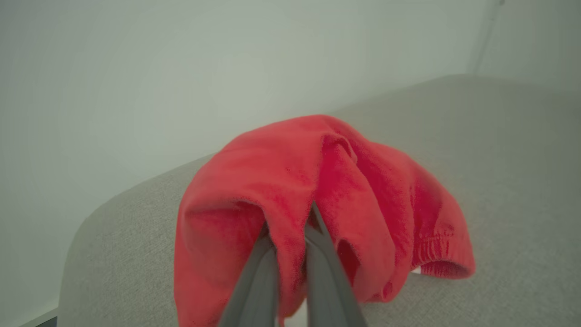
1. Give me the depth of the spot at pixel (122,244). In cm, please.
Around 21.0 cm.
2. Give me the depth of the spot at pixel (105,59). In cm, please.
Around 32.9 cm.
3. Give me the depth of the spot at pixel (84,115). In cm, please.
Around 34.9 cm.
